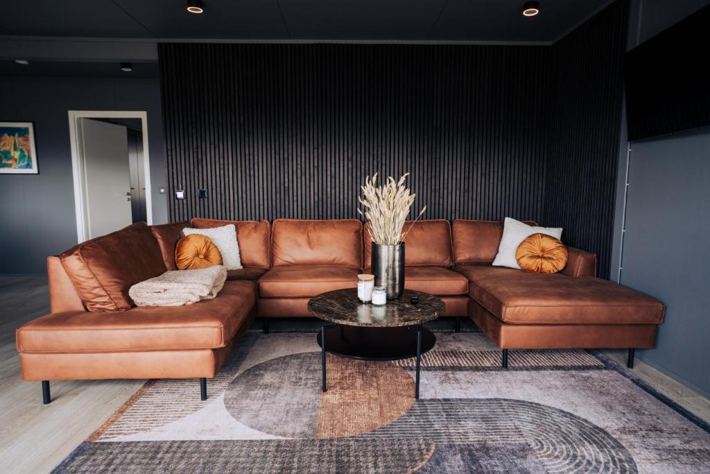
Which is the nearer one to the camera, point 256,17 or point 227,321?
point 227,321

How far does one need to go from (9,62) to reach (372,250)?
16.7 ft

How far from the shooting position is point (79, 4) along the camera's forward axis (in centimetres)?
330

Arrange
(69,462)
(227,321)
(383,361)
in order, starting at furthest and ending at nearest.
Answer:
(383,361)
(227,321)
(69,462)

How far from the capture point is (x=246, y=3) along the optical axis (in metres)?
3.26

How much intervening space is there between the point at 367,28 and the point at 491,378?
126 inches

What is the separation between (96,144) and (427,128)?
15.5 ft

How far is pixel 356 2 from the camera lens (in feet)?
10.6

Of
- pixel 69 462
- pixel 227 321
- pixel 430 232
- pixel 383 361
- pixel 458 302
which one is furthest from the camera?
pixel 430 232

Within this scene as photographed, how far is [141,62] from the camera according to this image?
14.0 feet

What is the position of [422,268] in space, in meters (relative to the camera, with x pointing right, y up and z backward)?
(0.61, -0.29, -3.58)

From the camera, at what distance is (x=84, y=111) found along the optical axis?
5.41m

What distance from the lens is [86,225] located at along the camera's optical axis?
550cm

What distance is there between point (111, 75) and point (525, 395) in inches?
237

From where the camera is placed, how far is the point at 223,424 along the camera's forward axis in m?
1.97

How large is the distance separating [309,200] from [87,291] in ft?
7.69

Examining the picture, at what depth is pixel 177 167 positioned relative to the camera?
4191 mm

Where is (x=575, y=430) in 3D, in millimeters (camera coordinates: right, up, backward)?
(1064, -932, -1921)

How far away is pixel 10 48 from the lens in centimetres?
409

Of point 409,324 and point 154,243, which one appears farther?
point 154,243

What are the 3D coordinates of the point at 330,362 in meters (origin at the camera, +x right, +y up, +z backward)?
(-0.17, -0.84, -2.68)

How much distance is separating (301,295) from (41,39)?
12.5 feet

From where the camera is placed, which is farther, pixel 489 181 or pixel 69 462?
pixel 489 181
